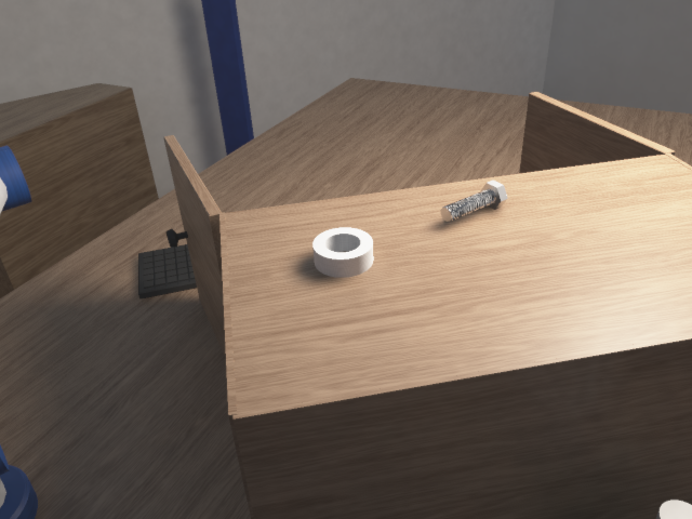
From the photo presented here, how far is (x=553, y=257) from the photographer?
1.756 feet

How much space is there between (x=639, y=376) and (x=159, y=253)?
2.744 feet

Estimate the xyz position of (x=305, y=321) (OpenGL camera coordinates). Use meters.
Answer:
(-0.032, -0.049, -0.476)

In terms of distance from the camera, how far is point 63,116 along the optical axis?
228.0 centimetres

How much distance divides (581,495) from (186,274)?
2.310ft

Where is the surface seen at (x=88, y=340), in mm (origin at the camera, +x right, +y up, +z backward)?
(-390, -122, -908)

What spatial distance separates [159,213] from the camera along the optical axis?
4.055ft

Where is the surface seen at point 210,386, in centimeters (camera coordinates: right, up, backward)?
(-18.4, -17.2, -81.5)

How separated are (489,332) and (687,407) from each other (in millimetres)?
178

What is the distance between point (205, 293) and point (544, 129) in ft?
1.799

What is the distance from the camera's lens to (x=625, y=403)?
0.467 m

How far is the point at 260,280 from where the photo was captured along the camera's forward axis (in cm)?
52.6

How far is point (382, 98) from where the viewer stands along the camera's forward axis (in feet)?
5.791

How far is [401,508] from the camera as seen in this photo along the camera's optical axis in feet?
1.588

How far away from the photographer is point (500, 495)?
0.501m

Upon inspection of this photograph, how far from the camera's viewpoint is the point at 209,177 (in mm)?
1369

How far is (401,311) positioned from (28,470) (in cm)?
52.3
